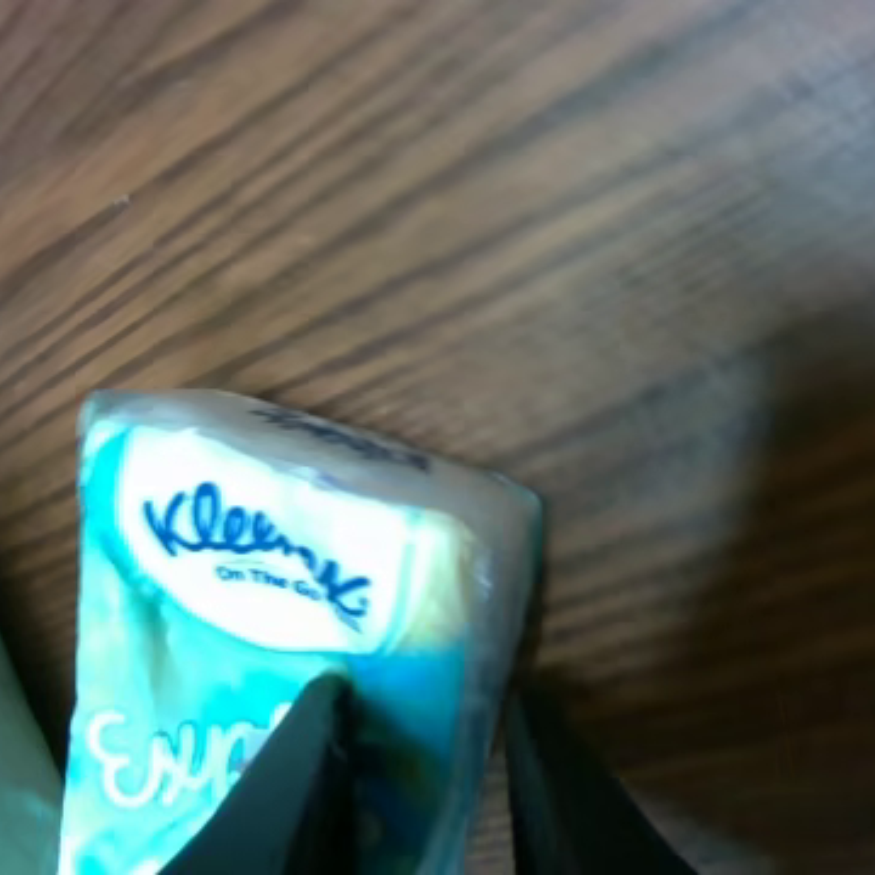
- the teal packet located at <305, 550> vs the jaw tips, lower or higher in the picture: higher
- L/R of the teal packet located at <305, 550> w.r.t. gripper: left
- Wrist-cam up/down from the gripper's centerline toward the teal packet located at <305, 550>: up
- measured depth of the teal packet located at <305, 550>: 8.5 centimeters
